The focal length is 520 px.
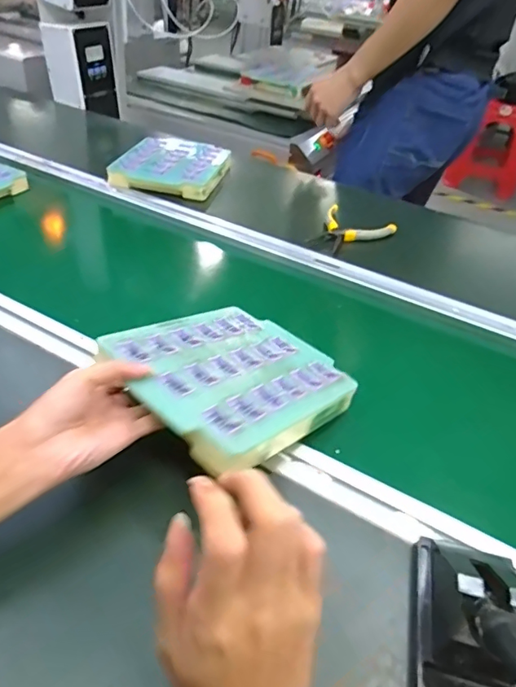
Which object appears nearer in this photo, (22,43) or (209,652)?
(209,652)

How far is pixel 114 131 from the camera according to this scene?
48.94 inches

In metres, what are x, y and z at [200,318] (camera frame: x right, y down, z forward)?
(-0.062, -0.027, 0.556)

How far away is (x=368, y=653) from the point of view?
14.39 inches

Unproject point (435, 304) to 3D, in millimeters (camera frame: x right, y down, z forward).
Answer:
(240, -53, 698)

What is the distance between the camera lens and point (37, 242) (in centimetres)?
179.2

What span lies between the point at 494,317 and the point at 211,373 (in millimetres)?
406

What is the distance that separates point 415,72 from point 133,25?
3.908ft

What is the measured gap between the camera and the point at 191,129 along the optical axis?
4.345 feet

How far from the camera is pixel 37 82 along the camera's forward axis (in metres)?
1.35

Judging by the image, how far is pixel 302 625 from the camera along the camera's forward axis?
0.867 ft

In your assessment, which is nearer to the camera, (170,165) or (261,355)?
(261,355)

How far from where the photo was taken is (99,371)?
409 mm

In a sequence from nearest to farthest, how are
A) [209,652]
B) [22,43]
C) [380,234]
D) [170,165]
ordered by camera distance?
[209,652] < [380,234] < [170,165] < [22,43]

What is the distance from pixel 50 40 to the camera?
120.1 centimetres

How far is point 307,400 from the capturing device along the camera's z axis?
18.68 inches

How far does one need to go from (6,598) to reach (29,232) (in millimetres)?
1604

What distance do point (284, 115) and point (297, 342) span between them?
0.94m

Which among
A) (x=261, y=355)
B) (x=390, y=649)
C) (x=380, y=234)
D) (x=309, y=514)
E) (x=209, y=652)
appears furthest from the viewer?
(x=380, y=234)

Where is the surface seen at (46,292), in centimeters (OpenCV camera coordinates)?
(-76.3, -18.5, 185.0)

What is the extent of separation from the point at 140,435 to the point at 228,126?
108.4 centimetres

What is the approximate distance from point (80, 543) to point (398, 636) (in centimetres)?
25.3

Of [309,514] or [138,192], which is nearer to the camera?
[309,514]
